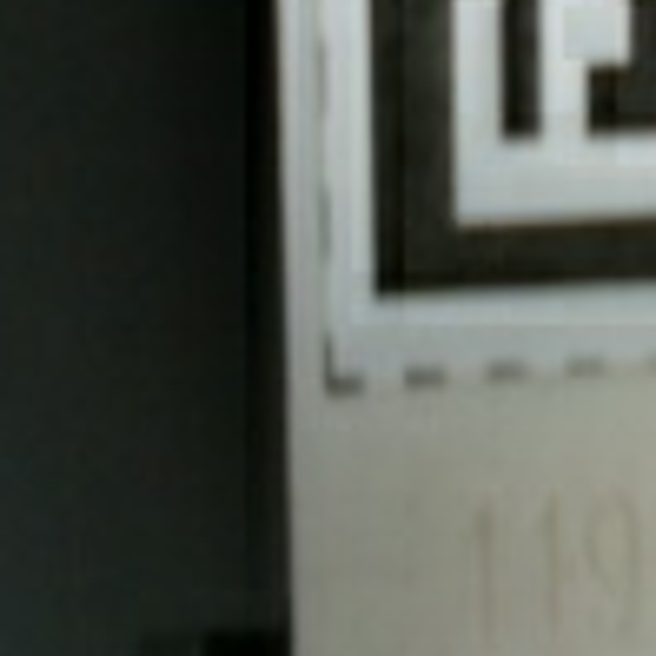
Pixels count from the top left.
[request] Give me the range from the camera to the spot at [89, 301]. [centimeters] Just the number.
[reply] 10.0
[request] Could you work out the distance between the spot at [248, 162] and the spot at [347, 43]? [centimeters] Just the number.
[reply] 3.6
[request] Next, the distance between the spot at [89, 301] and the spot at [102, 467]. [centimeters] Just the number.
[reply] 0.9
[request] From this vantage point, how far off is the spot at [102, 467]? [centimeters] Just the number.
[reply] 10.2
